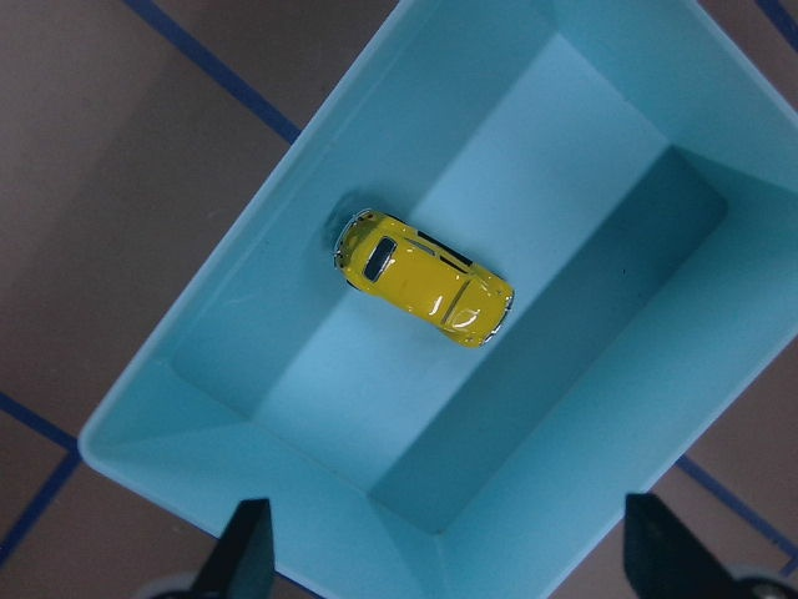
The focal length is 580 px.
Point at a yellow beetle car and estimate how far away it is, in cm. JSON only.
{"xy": [387, 258], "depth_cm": 31.5}
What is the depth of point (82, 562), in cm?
39.6
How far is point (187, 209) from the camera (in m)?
0.338
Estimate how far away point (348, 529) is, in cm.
35.1
